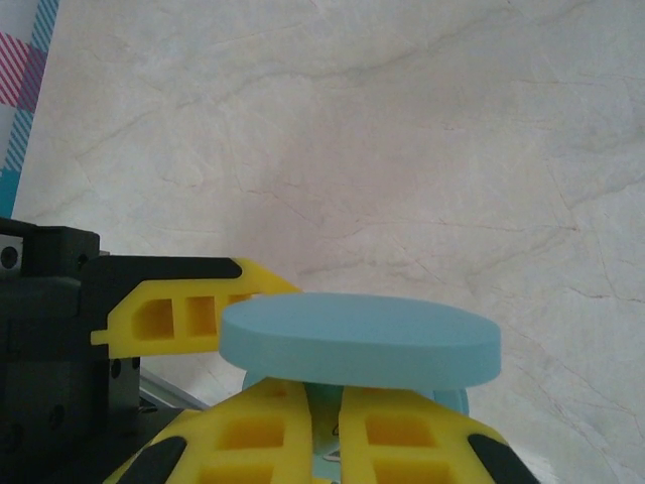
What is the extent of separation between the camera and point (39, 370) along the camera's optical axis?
4.02 inches

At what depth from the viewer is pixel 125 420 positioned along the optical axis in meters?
0.136

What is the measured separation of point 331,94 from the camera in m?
0.372

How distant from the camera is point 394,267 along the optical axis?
0.351 m

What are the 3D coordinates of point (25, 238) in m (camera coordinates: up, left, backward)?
(0.001, 0.083, -0.111)

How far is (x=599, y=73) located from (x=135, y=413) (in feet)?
1.225

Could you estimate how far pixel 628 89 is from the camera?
0.292 metres

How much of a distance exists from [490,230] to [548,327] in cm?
8.8

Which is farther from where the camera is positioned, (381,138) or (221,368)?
(221,368)

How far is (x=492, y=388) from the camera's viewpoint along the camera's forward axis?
1.057 ft

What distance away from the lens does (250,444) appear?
0.237ft

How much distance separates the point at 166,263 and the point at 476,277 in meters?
0.283

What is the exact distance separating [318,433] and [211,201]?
14.08 inches

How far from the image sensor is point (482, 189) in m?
0.326

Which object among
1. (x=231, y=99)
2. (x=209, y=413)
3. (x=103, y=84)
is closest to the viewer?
(x=209, y=413)

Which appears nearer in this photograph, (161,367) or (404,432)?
(404,432)

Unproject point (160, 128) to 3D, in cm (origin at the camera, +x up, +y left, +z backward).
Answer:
(12.9, 17.6, -44.1)

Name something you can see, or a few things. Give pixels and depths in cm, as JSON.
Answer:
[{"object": "lid", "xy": [358, 338], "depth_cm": 6.9}]
